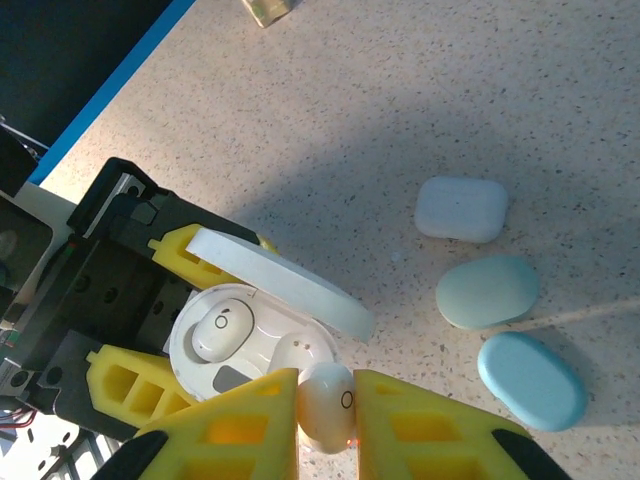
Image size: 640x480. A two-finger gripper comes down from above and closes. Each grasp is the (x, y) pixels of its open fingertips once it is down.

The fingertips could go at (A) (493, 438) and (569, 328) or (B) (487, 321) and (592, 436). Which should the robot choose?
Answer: A

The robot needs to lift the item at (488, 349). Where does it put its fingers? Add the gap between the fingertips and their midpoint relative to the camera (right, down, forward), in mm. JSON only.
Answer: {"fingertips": [[491, 417], [562, 341]], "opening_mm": 61, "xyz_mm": [121, 80, 228]}

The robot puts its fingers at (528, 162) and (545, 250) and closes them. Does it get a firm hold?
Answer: No

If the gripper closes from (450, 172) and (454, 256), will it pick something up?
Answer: Yes

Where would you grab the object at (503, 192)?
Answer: [[451, 257], [469, 173]]

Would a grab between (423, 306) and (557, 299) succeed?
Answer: Yes

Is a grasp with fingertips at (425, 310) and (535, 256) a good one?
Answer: Yes

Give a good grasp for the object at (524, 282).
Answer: [[427, 308], [549, 282]]

